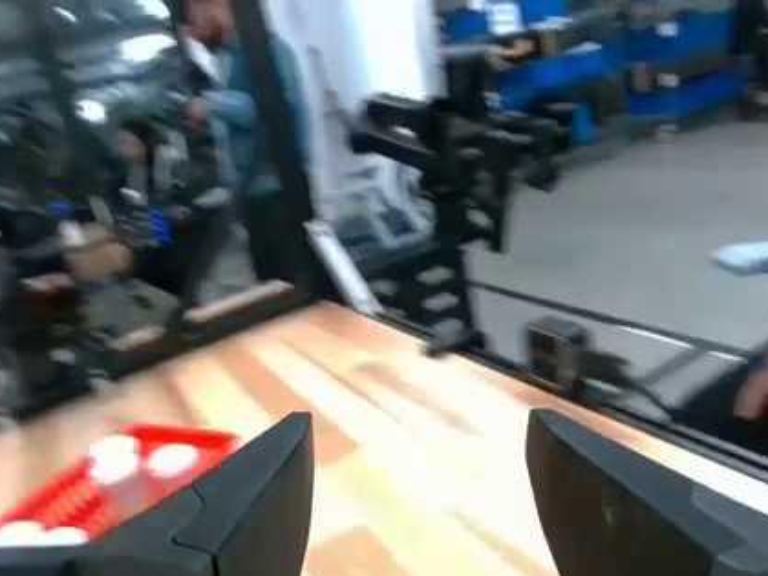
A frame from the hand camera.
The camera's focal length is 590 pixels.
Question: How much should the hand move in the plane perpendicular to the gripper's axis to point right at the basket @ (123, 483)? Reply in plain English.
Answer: Lining the jaws up with the basket @ (123, 483) requires a translation of 7 inches left and 6 inches down.

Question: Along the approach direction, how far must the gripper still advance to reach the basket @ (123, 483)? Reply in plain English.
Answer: The axial distance from the jaws to the basket @ (123, 483) is 9 inches.

